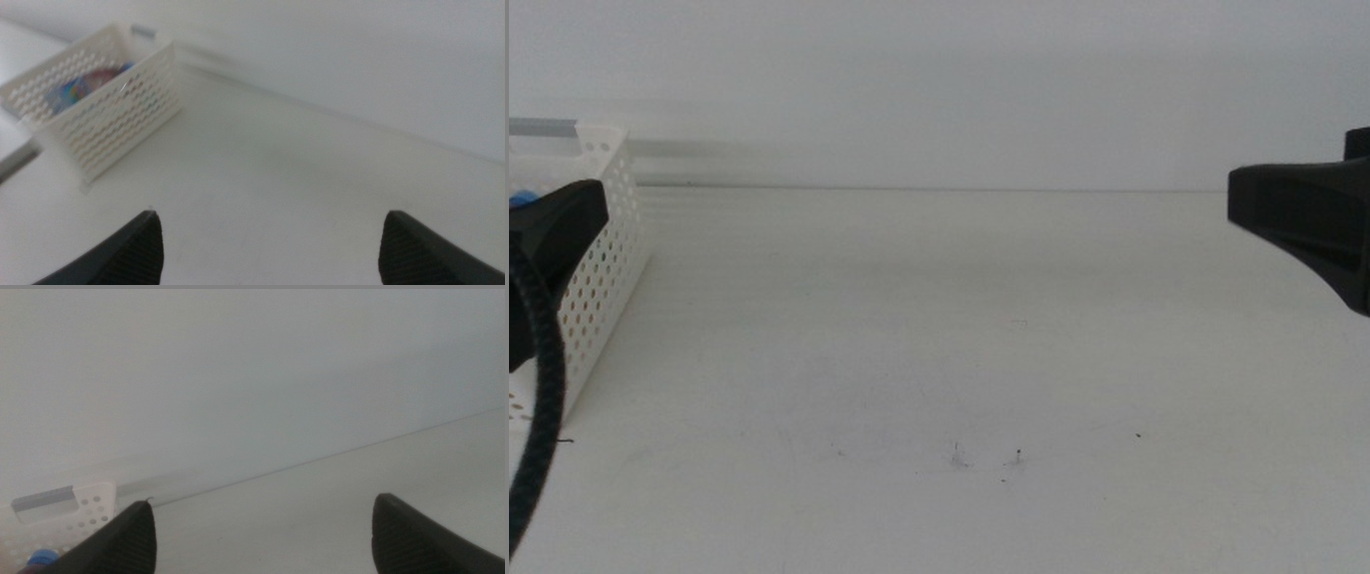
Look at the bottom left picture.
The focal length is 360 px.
Q: Operator check: the blue cap at (x=41, y=558) left or right of TCP? Answer in a sentence.
A: From the hand's current position, the blue cap at (x=41, y=558) is to the left.
Q: In gripper-forward terms, how far away is the blue cap at (x=41, y=558) from the tips? Answer in a sentence.
A: Looking down the gripper's axis, the fingertips are behind the blue cap at (x=41, y=558) by 26.3cm.
